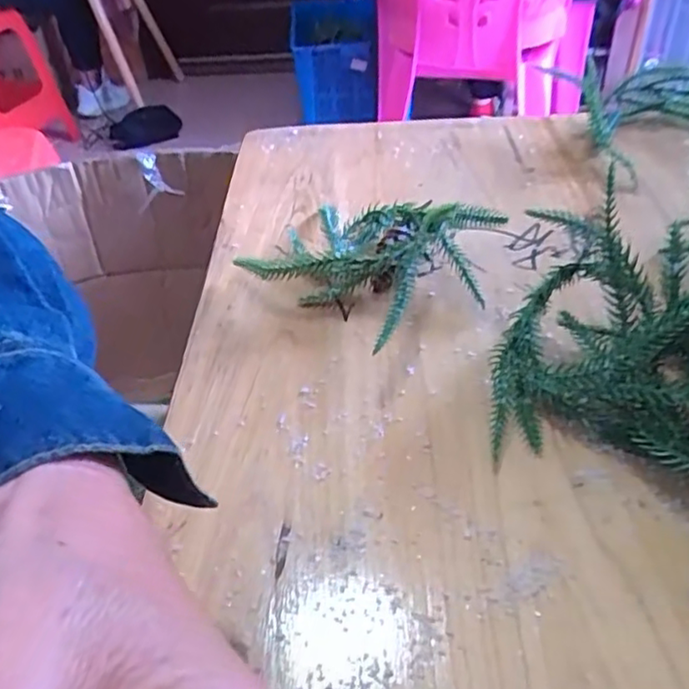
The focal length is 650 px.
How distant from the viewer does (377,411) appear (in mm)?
290

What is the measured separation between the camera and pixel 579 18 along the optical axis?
56.89 inches

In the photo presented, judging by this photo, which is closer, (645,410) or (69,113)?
(645,410)

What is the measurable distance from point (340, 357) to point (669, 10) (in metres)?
1.746

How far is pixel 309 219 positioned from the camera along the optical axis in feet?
1.361

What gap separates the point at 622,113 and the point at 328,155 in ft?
0.729

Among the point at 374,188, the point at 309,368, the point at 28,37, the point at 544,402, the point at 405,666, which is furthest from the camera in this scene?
the point at 28,37

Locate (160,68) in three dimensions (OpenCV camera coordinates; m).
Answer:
(-0.745, -1.116, 2.625)

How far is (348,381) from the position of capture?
305 millimetres

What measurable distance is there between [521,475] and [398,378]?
0.244 feet

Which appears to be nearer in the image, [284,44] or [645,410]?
[645,410]

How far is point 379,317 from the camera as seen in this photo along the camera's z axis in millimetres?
337

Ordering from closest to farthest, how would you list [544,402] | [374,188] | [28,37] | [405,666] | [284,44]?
[405,666] → [544,402] → [374,188] → [28,37] → [284,44]

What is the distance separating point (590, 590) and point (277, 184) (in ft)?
1.087

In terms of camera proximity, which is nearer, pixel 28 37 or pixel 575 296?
pixel 575 296

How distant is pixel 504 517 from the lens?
0.248 meters

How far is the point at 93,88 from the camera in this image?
240.3cm

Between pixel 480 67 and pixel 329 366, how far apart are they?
5.177 ft

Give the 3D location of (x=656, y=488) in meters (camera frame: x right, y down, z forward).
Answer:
(0.121, 0.056, 0.252)

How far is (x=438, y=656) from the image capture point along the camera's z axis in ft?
0.697

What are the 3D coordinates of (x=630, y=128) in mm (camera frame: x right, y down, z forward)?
(216, -164, 490)

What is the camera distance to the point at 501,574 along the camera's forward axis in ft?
0.753

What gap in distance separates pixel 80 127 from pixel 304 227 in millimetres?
2295
